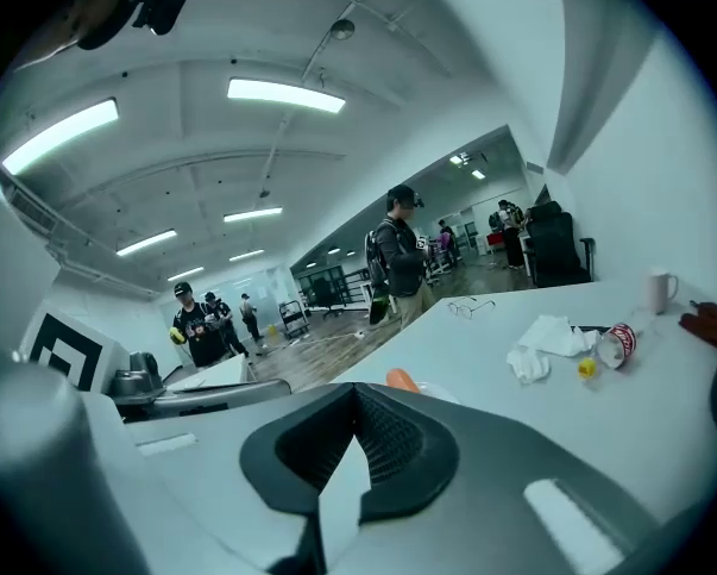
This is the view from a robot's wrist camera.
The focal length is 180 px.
The camera depth at the spot at (240, 330) is 4.7 m.
The vector from the spot at (313, 318) to the spot at (240, 330) has a length of 2.2 m.
The direct distance between the spot at (505, 236) and the spot at (263, 256) works out to 6.4 m.
Along the camera's viewing axis, the spot at (306, 227) is 5.0 m out.
From the lens, the spot at (263, 256) is about 5.3 m away.
The spot at (306, 227) and the spot at (440, 149) are 4.0 m apart.
Along the camera's viewing axis, the spot at (312, 347) is 2.9 m out.
Out of the spot at (505, 236) and the spot at (440, 149), closest to the camera is the spot at (440, 149).
